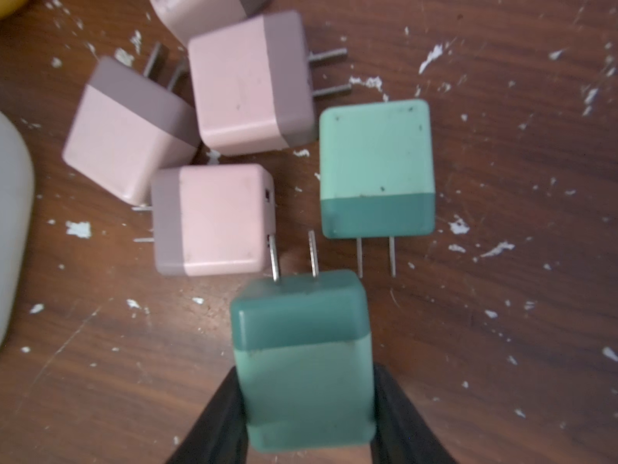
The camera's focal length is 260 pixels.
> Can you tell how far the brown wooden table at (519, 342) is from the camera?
120 mm
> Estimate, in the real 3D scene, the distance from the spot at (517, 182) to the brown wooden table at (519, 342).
67 mm
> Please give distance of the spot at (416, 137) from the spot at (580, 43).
96 mm
